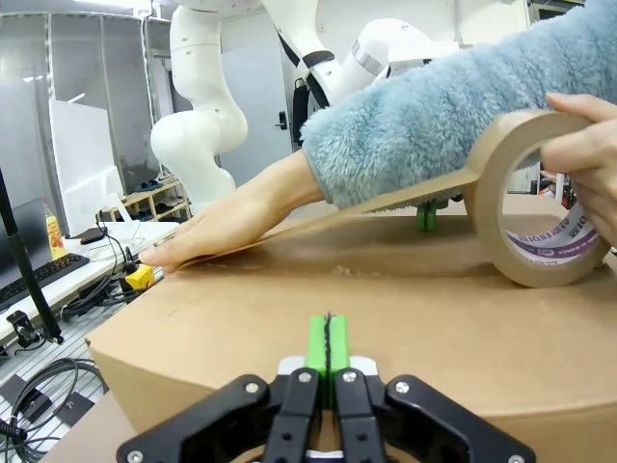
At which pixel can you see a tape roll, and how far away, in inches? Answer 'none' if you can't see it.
column 533, row 206, 12.5 inches
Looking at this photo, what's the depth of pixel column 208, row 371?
Roughly 6.3 inches
